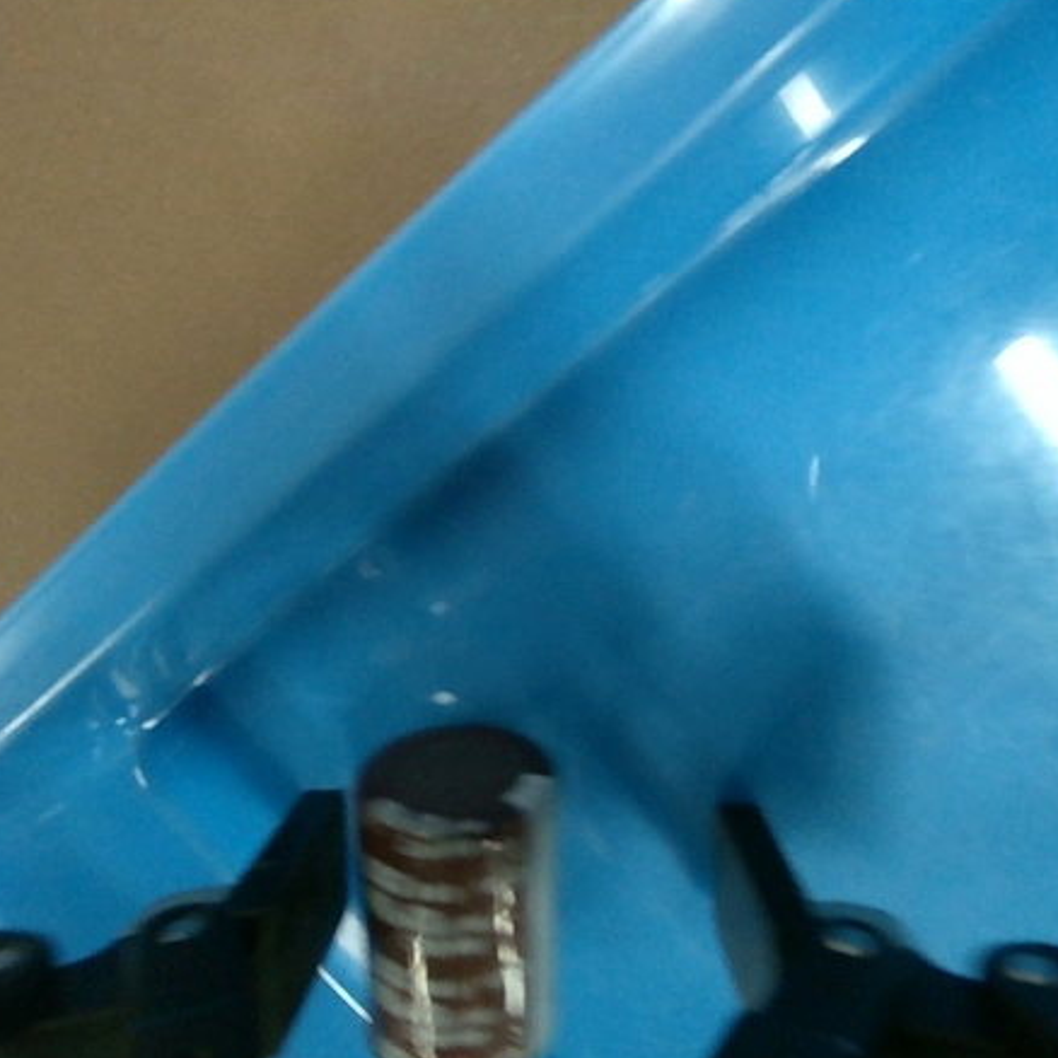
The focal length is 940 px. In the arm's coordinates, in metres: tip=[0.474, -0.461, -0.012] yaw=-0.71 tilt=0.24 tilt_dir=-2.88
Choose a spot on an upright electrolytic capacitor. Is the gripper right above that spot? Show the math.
Upright electrolytic capacitor: pixel (457, 931)
Spot straight below the gripper: (528, 869)
Offset right in the image ≈ -0.002 m
Offset up in the image ≈ 0.015 m (measured in the arm's xy plane; from this camera angle, the point appears below the landing spot)
Image right, in the arm's axes = (cos(yaw), sin(yaw)) = (cos(-0.71), sin(-0.71)) = (0.758, -0.652)
Image up, in the arm's axes = (-sin(yaw), cos(yaw)) = (0.652, 0.758)
Move = offset right * image right + offset up * image up = -0.002 * (0.758, -0.652) + 0.015 * (0.652, 0.758) = (0.008, 0.013) m
Target = tip + move = (0.474, -0.461) + (0.008, 0.013) = (0.482, -0.448) m
Length of the move = sqrt(0.008^2 + 0.013^2) = 0.015 m
Lined up (within 0.02 m)? 0.015 < 0.02, so yes
